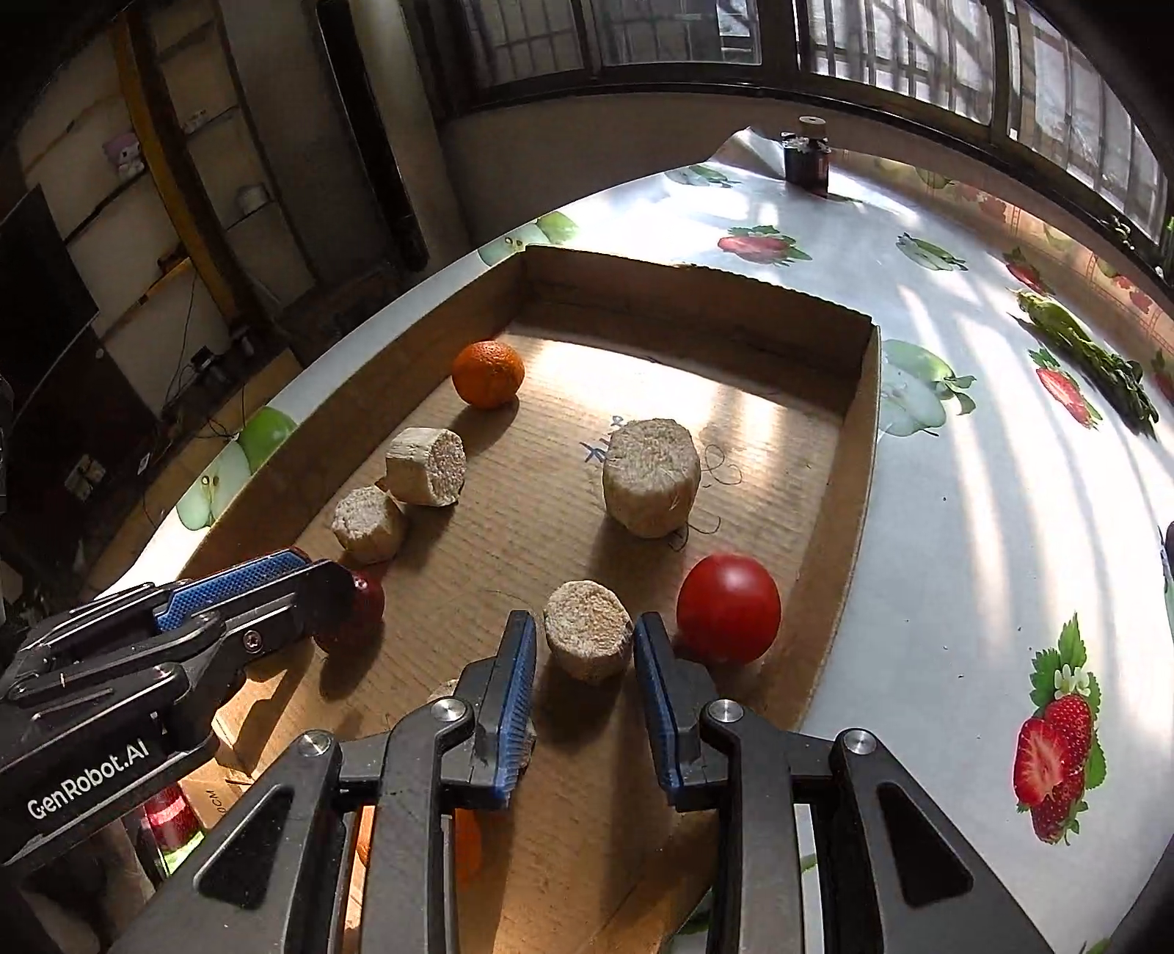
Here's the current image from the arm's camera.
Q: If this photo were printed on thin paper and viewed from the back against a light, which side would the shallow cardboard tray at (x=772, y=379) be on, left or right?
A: Left.
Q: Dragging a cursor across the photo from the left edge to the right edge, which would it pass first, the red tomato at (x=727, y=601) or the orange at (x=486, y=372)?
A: The orange.
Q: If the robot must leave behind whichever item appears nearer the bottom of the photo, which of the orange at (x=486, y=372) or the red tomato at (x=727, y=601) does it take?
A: The orange.
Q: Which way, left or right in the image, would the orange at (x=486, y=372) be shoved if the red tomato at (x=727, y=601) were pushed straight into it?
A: Left.
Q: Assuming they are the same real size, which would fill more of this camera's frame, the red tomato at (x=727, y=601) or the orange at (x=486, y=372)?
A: The red tomato.
